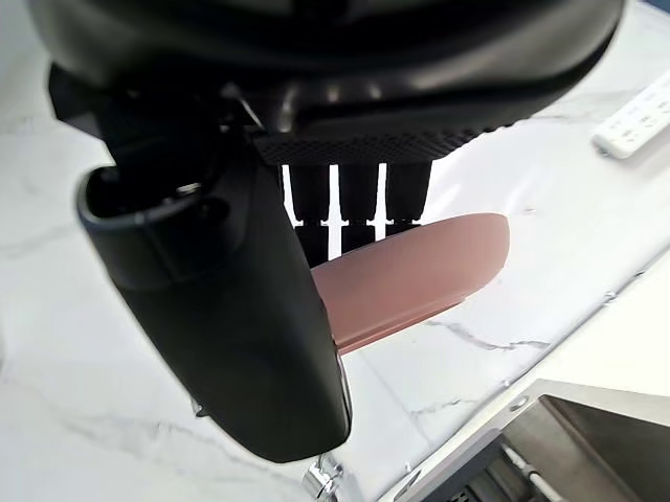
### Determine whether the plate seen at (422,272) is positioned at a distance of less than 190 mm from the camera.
yes

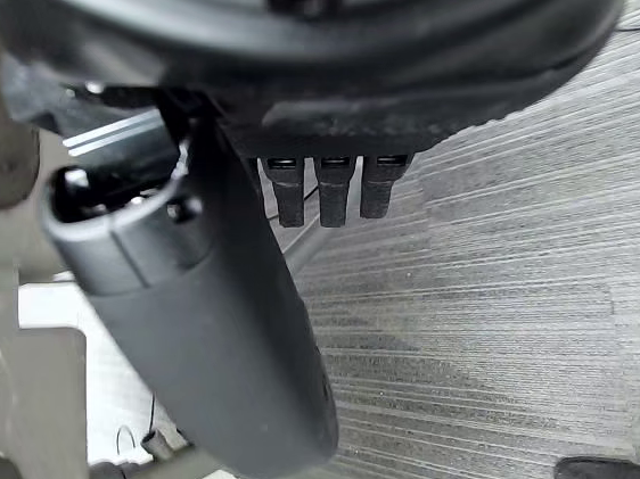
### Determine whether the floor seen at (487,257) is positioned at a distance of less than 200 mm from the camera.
no

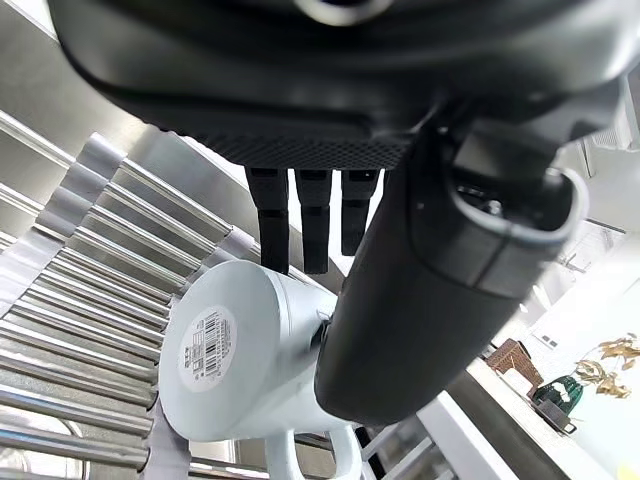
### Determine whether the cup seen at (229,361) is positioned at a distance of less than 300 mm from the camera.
yes

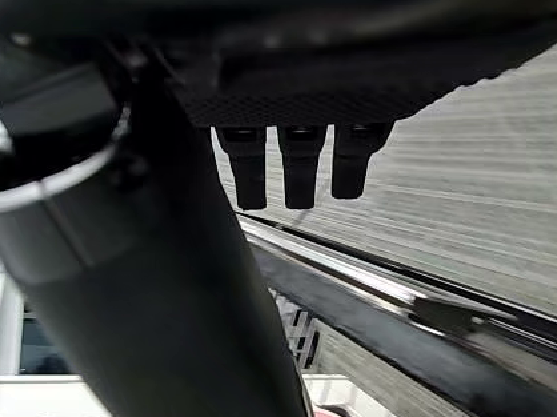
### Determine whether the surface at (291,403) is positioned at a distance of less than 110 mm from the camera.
yes

